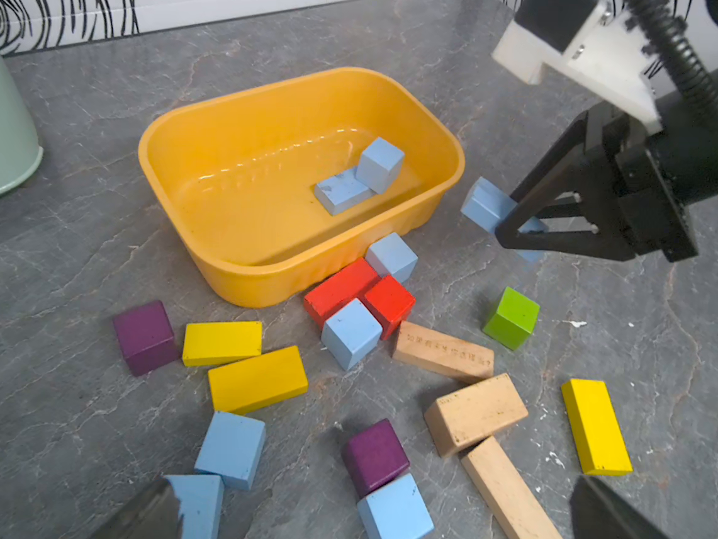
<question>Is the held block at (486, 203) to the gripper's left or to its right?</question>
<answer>From what I can see, right.</answer>
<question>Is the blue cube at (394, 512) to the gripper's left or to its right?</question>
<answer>From what I can see, right.</answer>
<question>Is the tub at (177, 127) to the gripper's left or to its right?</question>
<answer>From what I can see, left.</answer>
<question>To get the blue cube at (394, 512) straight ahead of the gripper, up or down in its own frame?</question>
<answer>Shift down.</answer>
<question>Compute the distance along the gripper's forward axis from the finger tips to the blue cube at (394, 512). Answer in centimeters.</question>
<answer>8.5 cm from the fingertips.</answer>
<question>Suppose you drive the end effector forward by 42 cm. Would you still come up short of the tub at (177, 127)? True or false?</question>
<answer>false</answer>
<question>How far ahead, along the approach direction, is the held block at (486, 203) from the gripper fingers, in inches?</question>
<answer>8.1 in ahead.</answer>
